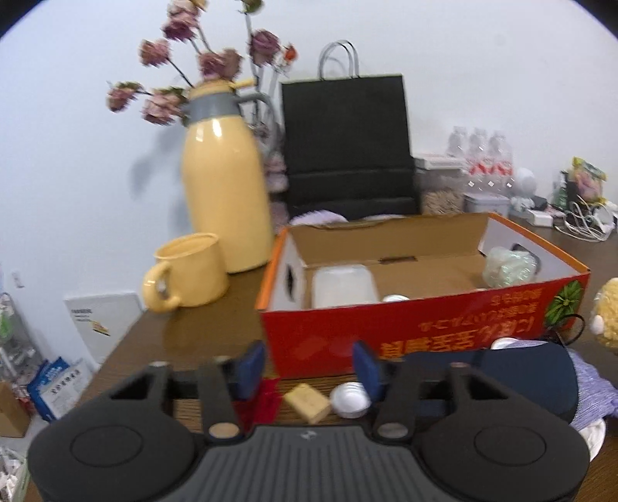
How far away from the viewer does the red cardboard box at (x=425, y=328) sit in cm? Reply in plain English.
Answer: Somewhere near 20.7 cm.
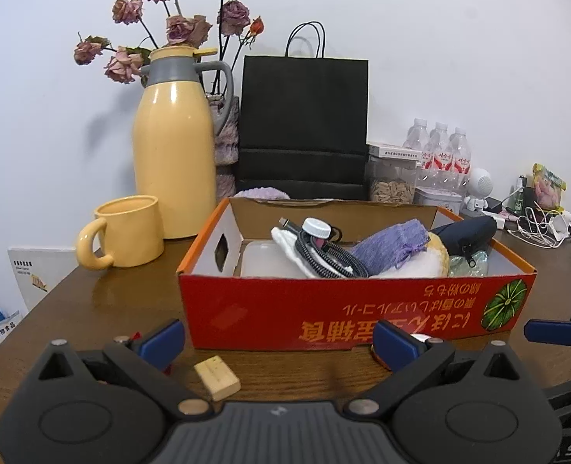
How far away from the viewer does the black pouch at (x=470, y=232) sit in cm? Reply in plain English.
Answer: Somewhere near 26.9 cm.
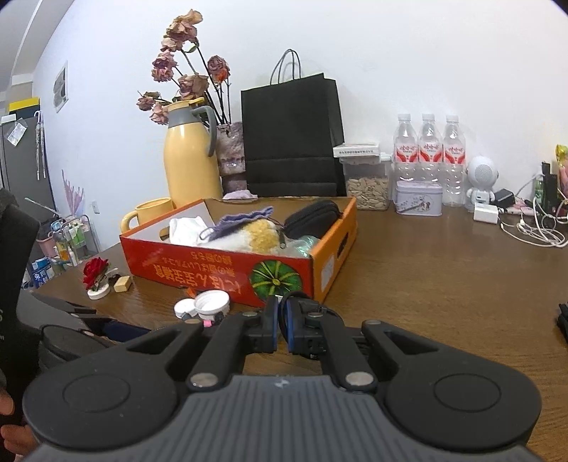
How far away from the viewer does the yellow jug at (x=191, y=156) sit in cm? Reply in plain English.
Answer: Somewhere near 59.1 cm.
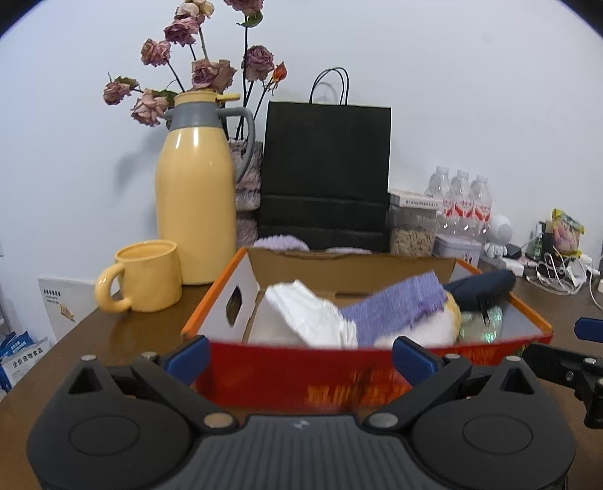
How far away from the viewer does the wooden table at (x=124, y=332) sit in cm? Reply in plain English.
Answer: Somewhere near 29.3 cm.
